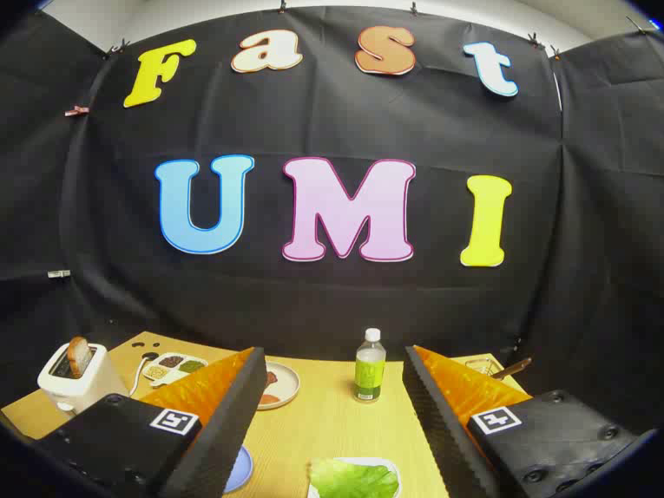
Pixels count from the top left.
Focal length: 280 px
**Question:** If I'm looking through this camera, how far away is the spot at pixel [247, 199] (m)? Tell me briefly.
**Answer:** The spot at pixel [247, 199] sits 0.783 meters from the camera.

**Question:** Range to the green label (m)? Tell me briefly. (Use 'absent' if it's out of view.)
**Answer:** The green label sits 0.537 meters from the camera.

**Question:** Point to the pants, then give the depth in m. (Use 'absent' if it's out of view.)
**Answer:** absent

